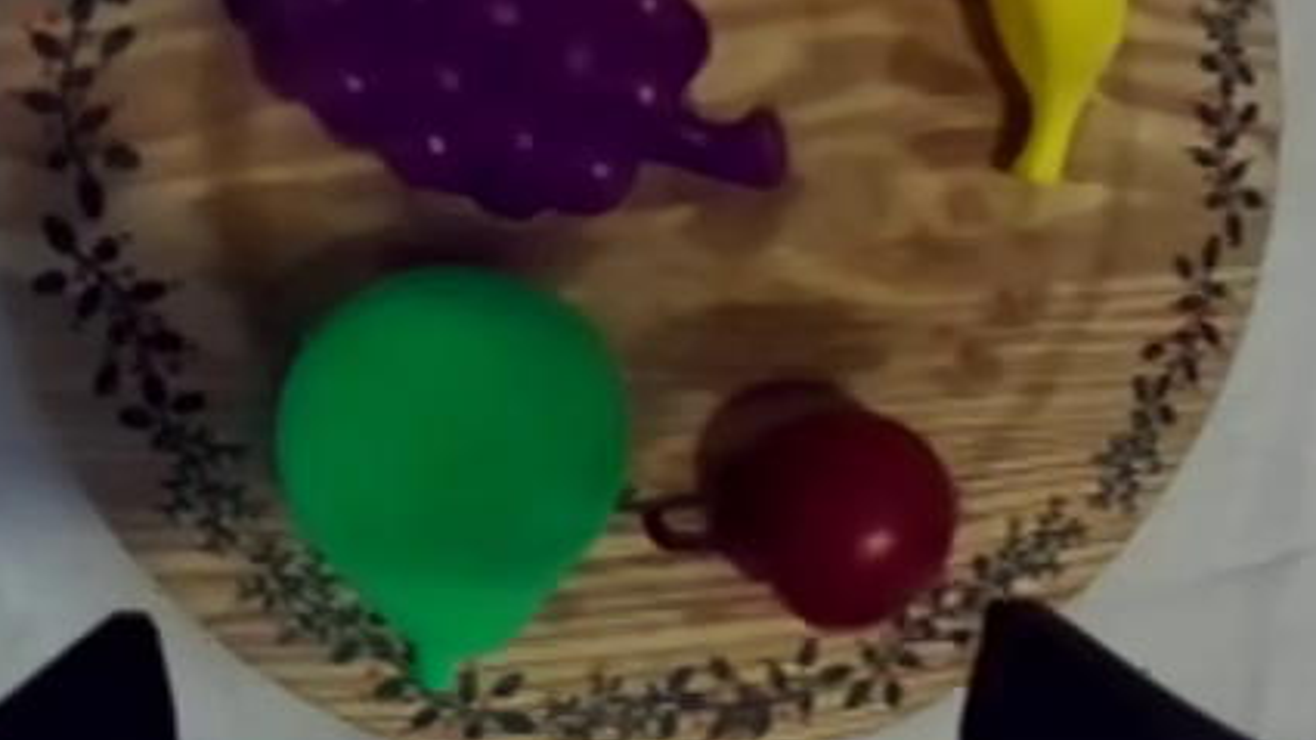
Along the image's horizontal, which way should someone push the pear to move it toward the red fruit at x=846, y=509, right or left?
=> right
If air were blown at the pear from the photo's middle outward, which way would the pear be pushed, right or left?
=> left
